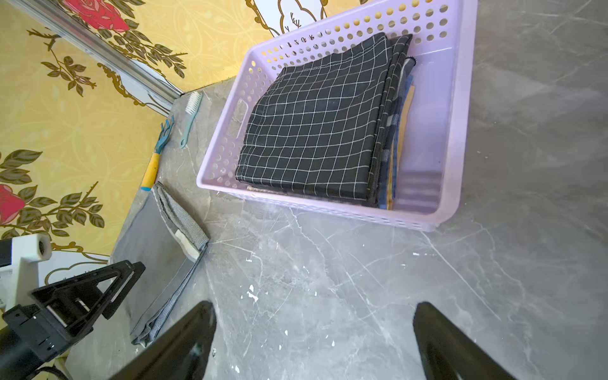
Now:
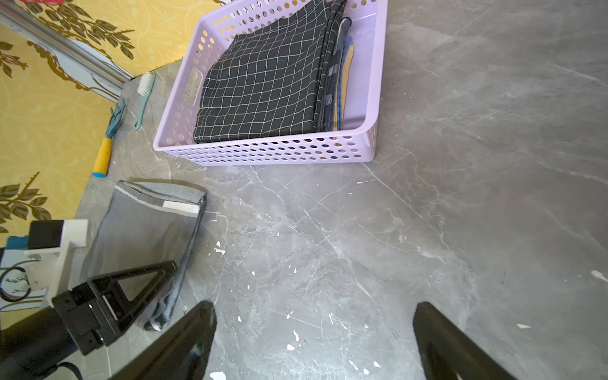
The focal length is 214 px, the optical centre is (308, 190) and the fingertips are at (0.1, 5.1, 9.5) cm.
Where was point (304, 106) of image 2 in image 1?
[357, 164]
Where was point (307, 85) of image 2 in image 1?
[361, 138]
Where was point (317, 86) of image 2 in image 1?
[374, 141]
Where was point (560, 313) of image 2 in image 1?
out of view
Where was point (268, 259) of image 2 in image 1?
[303, 321]
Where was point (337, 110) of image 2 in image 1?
[393, 163]
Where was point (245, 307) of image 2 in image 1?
[276, 370]
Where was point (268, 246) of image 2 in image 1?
[304, 305]
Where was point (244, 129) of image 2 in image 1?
[288, 176]
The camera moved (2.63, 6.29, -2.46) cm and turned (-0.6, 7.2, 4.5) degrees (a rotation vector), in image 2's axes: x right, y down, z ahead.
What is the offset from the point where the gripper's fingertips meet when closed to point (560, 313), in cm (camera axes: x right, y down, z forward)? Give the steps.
In image 1: out of view, so can't triangulate
Estimated depth ~ 17.1 cm
Right of the camera ~ 20.3 cm
Down from the camera ~ 9.2 cm
From the fingertips = (right, down, depth) - fingertips = (20.3, 9.2, 17.1) - (0.1, 5.1, 9.5) = (20.2, 4.1, 7.6) cm
Between the fingers? no
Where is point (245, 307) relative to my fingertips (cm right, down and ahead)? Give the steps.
In image 1: (276, 370)
Lens distortion: small
Without the rotation = (276, 370) rotated by (0.6, -7.2, -4.5) degrees = (263, 373)
Shift in y = 373 - 307 = 66 px
Pixels from centre = 373 - 190 = 183 px
Depth = (focal length * move down - pixels from centre * move ahead) / shift = (214 * 6.29 - 183 * (-2.46)) / 66 = (1346.06 - (-450.18)) / 66 = 1796.24 / 66 = 27.2 cm
Right of the camera ~ -8.0 cm
Down from the camera ~ 13.9 cm
From the fingertips = (right, down, depth) - fingertips = (-8.0, 13.9, 27.2) - (0.1, 5.1, 9.5) = (-8.1, 8.8, 17.7) cm
Between the fingers? no
